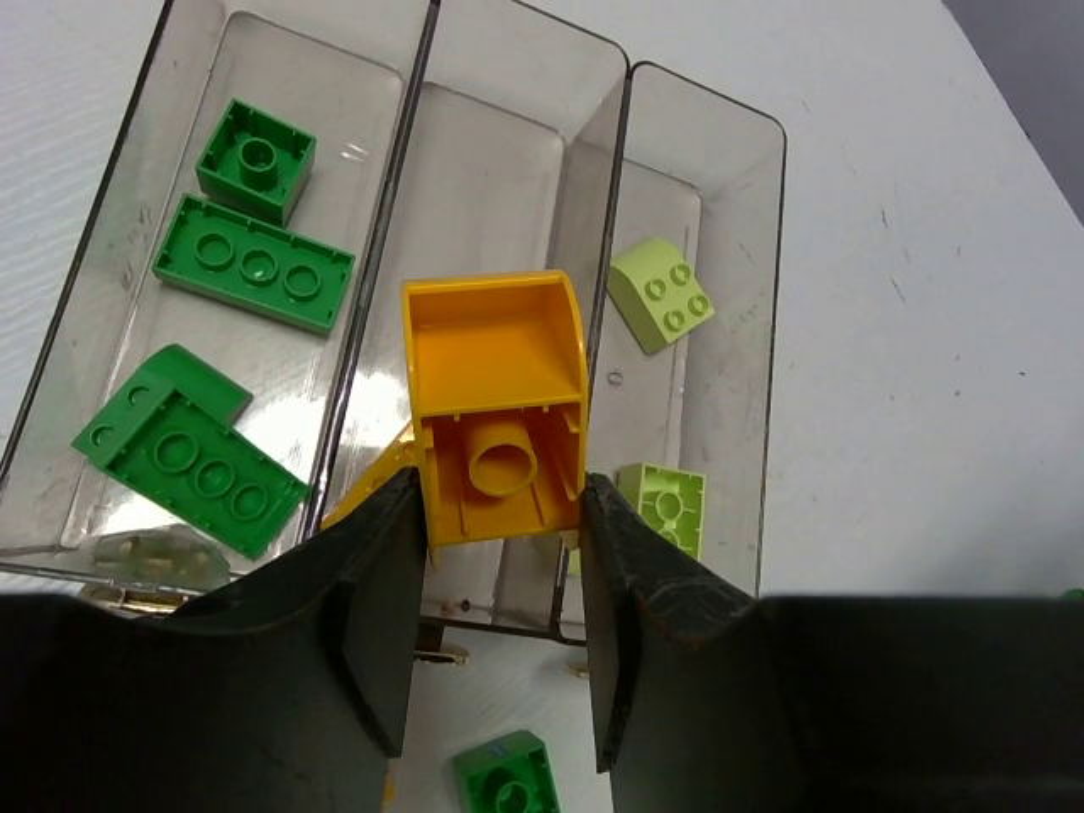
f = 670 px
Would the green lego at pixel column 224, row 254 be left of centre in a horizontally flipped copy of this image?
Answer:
no
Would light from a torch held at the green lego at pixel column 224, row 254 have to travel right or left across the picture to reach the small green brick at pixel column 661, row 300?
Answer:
right
